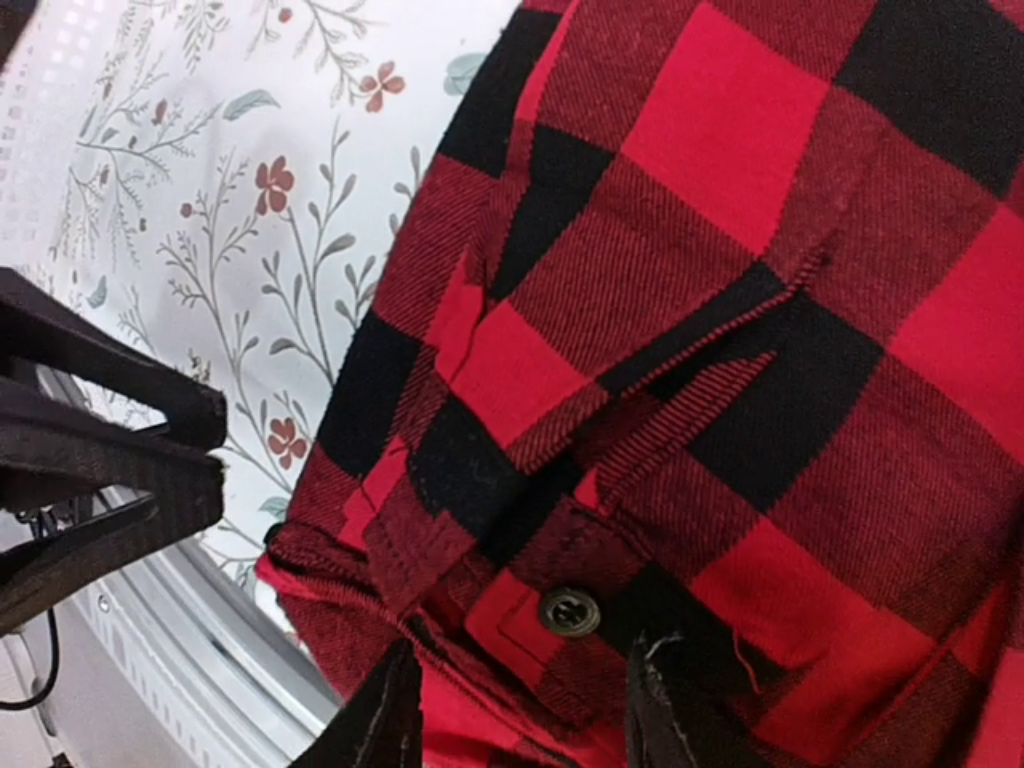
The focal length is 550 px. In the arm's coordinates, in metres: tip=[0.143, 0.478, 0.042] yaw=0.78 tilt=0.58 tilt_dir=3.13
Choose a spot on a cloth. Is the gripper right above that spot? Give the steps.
Cloth: pixel (684, 367)
Where the gripper would land: (540, 639)
Gap right in the picture ≈ 0.027 m
Gap up in the picture ≈ 0.054 m
Picture right, in the arm's axes = (cos(yaw), sin(yaw)) = (cos(0.78), sin(0.78)) = (0.711, 0.703)
Picture up, in the arm's axes = (-sin(yaw), cos(yaw)) = (-0.703, 0.711)
Move = gap right * picture right + gap up * picture up = 0.027 * (0.711, 0.703) + 0.054 * (-0.703, 0.711) = (-0.019, 0.057) m
Goal = tip + move = (0.143, 0.478) + (-0.019, 0.057) = (0.124, 0.535) m
Length of the move = sqrt((-0.019)^2 + 0.057^2) = 0.060 m
Lined up (within 0.02 m)? 0.060 >= 0.02, so no
